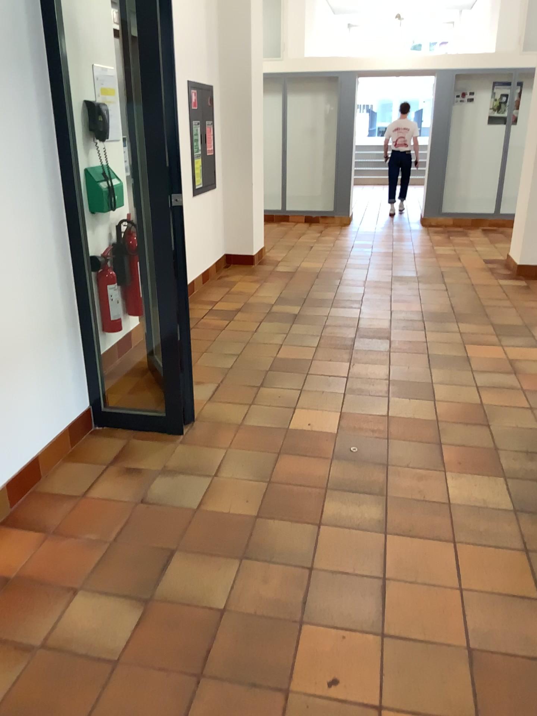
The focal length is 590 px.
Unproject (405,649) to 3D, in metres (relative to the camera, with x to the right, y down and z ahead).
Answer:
(0.41, 0.89, 1.76)

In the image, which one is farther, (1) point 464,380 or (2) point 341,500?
(1) point 464,380

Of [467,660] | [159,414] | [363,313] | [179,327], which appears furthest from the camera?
[363,313]

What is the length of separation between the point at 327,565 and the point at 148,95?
1983mm

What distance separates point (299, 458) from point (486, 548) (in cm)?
91

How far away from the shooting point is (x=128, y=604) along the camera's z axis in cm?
193

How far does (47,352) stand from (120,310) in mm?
1201

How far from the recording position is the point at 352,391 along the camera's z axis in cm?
345

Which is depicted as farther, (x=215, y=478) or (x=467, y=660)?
(x=215, y=478)

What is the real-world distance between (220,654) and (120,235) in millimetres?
2645

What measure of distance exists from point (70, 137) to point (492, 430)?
245 cm

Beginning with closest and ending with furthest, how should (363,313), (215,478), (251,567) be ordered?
(251,567) → (215,478) → (363,313)

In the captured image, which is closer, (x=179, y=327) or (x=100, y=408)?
(x=100, y=408)

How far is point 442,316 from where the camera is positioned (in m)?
4.73

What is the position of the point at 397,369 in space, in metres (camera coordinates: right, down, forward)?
(0.82, 0.12, 3.76)

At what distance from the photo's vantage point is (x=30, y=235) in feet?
8.03

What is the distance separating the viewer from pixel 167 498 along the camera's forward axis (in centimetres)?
248

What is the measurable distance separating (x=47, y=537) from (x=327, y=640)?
112 centimetres

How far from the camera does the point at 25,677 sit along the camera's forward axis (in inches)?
66.0

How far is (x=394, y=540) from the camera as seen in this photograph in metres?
2.22

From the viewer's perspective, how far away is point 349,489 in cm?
254

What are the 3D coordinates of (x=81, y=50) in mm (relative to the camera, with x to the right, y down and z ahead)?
(-968, -1559, 3092)

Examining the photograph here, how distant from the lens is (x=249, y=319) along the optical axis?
4.68 metres
